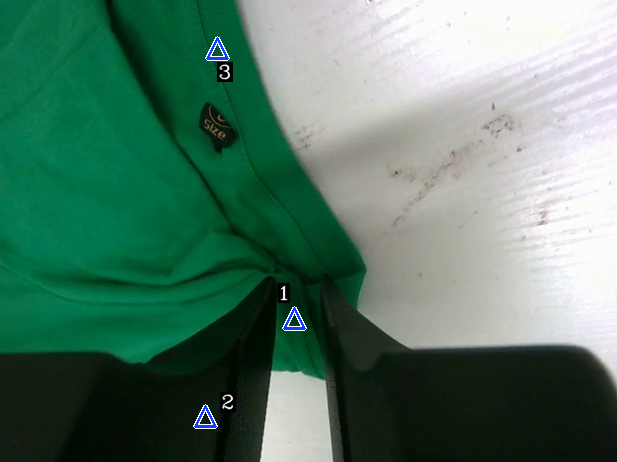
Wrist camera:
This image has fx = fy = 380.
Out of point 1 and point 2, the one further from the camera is point 1.
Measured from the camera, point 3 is 13.6cm away.
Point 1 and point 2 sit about 10.5cm from each other.
